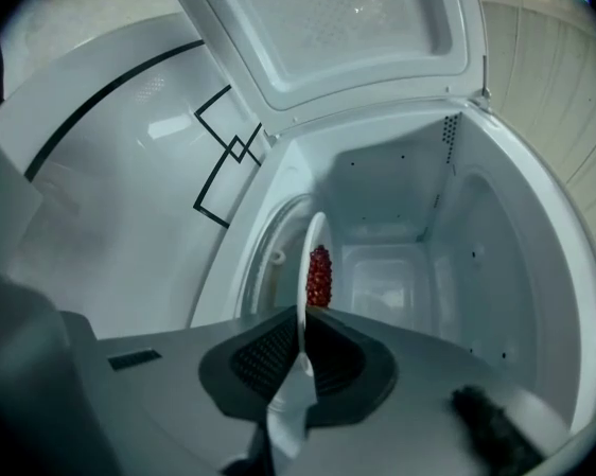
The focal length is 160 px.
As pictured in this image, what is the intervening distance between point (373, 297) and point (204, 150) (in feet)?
1.14

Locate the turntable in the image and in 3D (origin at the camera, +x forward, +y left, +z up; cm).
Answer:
[256,264], at (11.5, 3.0, -1.9)

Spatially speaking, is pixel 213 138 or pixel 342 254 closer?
pixel 213 138

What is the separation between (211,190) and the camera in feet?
0.43

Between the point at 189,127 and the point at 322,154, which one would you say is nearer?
the point at 189,127

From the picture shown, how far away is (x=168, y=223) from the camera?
10.1 centimetres

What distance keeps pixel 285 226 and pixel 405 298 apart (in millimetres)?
272

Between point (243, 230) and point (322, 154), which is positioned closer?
point (243, 230)

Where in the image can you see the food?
(319, 277)

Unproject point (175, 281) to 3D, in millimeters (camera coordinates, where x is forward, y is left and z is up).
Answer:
(105, 93, -34)

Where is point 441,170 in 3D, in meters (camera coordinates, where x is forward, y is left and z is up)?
(0.137, -0.168, 0.077)

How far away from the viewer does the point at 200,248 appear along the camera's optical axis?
4.97 inches

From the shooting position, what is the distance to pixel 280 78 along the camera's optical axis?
112 mm

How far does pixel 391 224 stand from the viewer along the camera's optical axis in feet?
0.89

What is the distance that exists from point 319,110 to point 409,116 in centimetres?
8.6

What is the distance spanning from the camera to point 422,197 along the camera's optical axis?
18.9cm

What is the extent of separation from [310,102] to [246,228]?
13.3 centimetres

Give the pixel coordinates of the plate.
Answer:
(313, 243)

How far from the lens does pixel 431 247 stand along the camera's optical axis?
0.24 meters

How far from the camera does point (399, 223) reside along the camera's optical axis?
0.861ft
